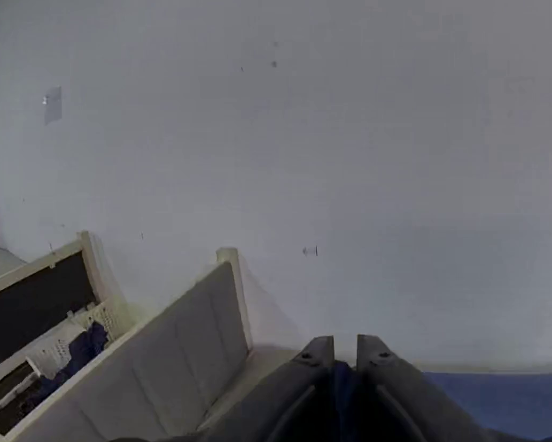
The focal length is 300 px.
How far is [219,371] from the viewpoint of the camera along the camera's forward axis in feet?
2.88

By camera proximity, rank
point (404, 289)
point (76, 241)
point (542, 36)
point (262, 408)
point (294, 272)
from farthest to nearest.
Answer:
point (76, 241) > point (294, 272) > point (404, 289) > point (542, 36) > point (262, 408)

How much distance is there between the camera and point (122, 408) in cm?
52.8

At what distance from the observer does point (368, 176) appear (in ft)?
2.52

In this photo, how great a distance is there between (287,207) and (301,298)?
30.2 cm

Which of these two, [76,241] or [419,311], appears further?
[76,241]

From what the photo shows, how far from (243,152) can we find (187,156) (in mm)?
220

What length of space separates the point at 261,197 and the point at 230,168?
0.445 feet

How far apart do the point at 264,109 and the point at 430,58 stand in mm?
470

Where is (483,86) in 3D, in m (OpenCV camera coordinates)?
(0.490, -0.334, 0.570)

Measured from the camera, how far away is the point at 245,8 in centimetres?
75.9

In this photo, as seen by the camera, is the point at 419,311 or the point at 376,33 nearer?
the point at 376,33

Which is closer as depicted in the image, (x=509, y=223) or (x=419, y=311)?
(x=509, y=223)

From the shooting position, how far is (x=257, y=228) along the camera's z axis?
953 mm

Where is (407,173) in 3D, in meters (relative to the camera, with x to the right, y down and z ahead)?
(0.335, -0.124, 0.721)

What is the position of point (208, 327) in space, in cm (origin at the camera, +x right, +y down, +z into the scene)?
(-20.4, 30.3, 84.1)

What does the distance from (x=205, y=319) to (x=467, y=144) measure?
2.778 feet

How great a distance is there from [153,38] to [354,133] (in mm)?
796

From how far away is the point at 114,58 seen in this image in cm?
102.4

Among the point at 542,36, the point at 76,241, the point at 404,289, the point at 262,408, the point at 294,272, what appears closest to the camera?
the point at 262,408

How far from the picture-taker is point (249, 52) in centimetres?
79.6

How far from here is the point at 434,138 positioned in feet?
2.18

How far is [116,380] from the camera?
53.4 cm
